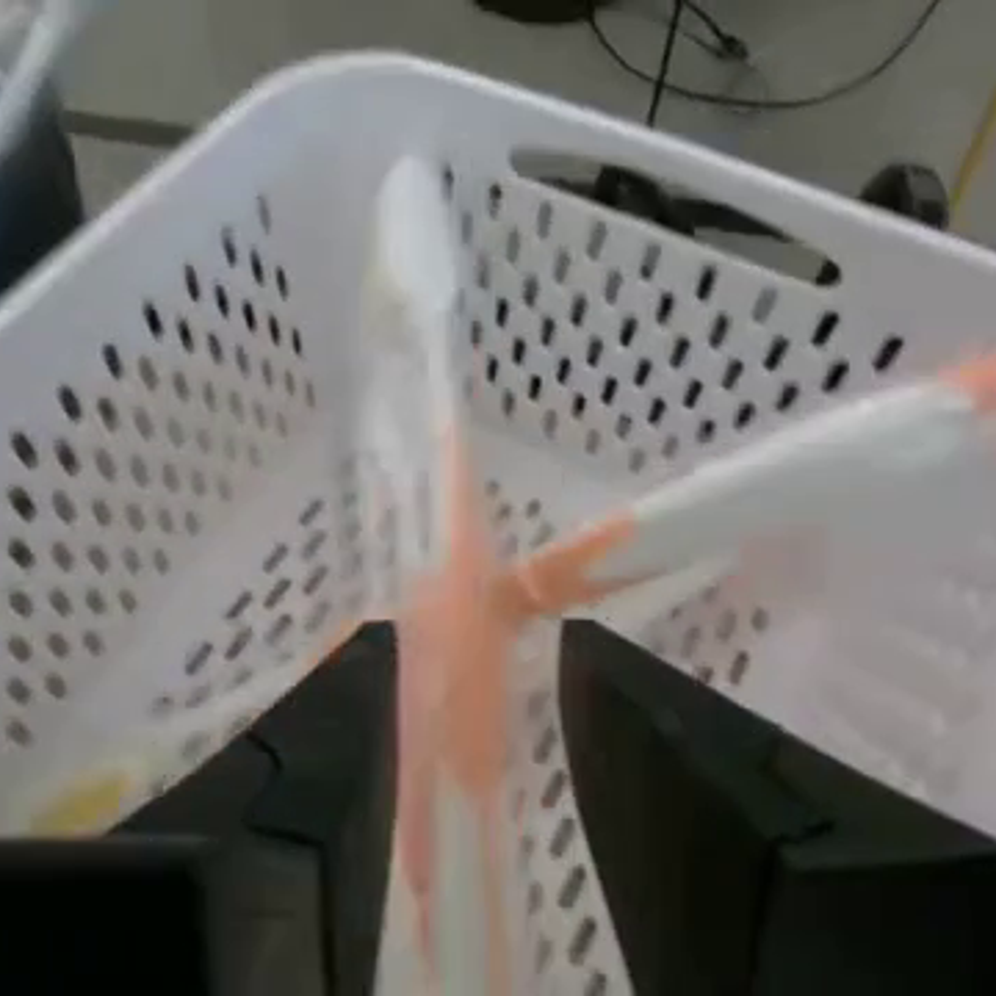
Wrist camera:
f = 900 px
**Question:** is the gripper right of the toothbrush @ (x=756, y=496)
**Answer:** No

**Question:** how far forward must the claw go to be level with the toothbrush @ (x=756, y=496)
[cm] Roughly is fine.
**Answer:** 3 cm

